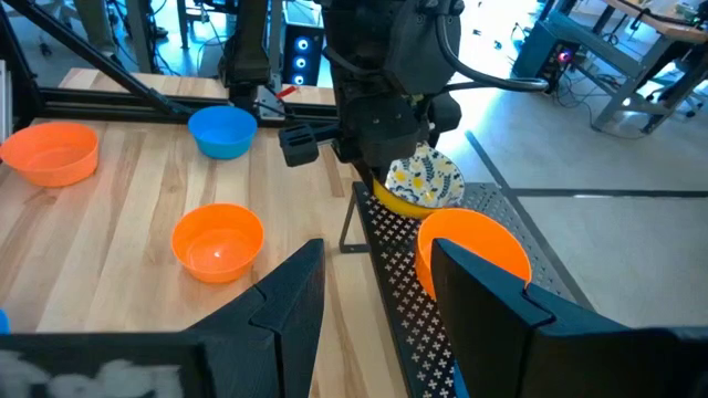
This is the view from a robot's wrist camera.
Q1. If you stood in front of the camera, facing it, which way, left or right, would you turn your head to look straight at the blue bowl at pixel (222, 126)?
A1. Right.

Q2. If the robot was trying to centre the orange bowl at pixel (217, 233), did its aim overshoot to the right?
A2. Yes.

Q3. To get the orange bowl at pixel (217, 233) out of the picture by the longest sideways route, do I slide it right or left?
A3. Right.

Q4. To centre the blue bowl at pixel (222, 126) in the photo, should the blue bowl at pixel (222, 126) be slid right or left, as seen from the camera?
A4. Right.

